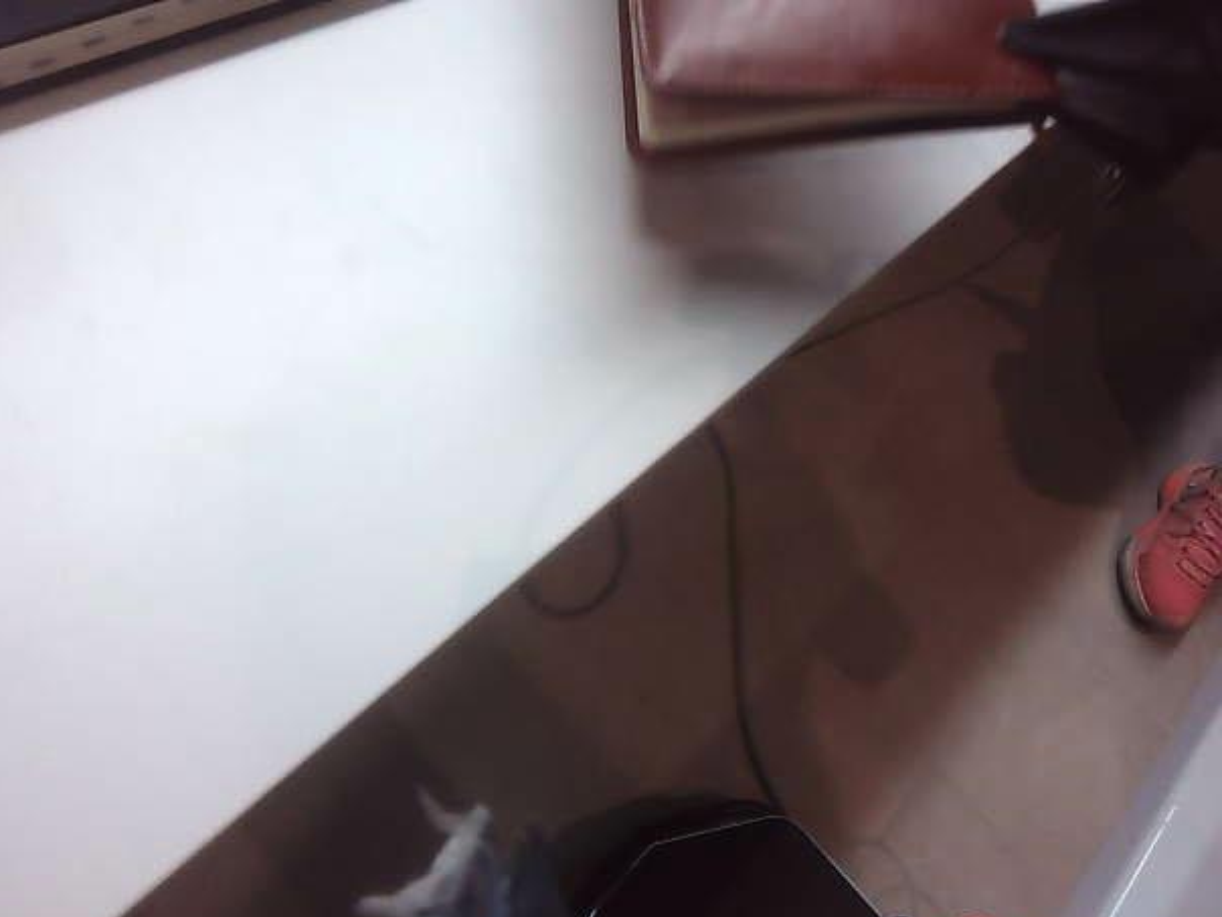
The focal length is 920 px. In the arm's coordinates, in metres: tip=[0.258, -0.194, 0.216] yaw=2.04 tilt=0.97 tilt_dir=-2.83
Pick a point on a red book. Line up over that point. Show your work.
Red book: at (820, 53)
Spot straight below the gripper: (404, 904)
Offset right in the picture ≈ 0.106 m
Offset up in the picture ≈ 0.267 m
Picture right, in the arm's axes = (cos(yaw), sin(yaw)) = (cos(2.04), sin(2.04)) = (-0.452, 0.892)
Picture up, in the arm's axes = (-sin(yaw), cos(yaw)) = (-0.892, -0.452)
Move = offset right · picture right + offset up · picture up = 0.106 · (-0.452, 0.892) + 0.267 · (-0.892, -0.452) = (-0.286, -0.026) m
Target = tip + move = (0.258, -0.194) + (-0.286, -0.026) = (-0.028, -0.220) m
Length of the move = √((-0.286)² + (-0.026)²) = 0.287 m
Lined up before moving (within 0.02 m)? 0.287 ≥ 0.02, so no
